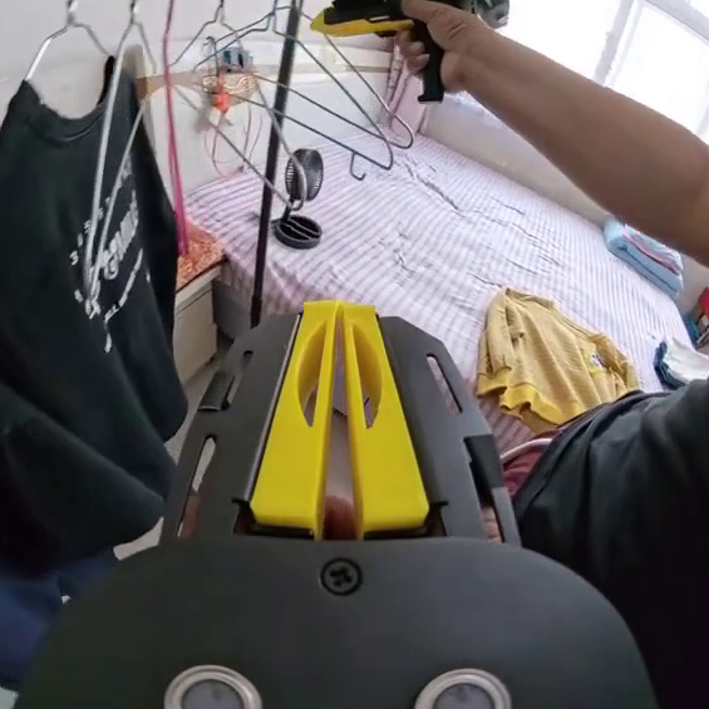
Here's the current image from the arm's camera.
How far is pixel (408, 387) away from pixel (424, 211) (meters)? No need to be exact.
1.5
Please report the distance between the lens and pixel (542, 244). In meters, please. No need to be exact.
1.5
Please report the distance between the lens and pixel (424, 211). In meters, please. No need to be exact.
1.4
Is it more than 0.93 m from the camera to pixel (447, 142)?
yep
